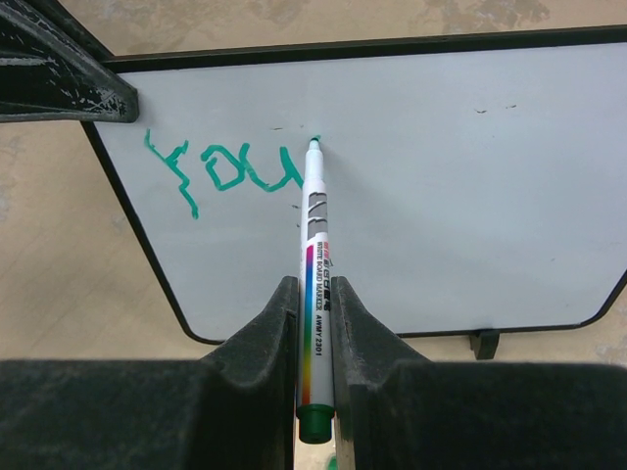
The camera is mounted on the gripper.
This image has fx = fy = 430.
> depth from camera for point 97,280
35.1 centimeters
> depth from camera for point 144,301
34.7 centimeters
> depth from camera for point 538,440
3.1 centimeters
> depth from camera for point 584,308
28.9 centimeters
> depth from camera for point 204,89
18.3 centimeters
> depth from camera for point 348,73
17.8 centimeters
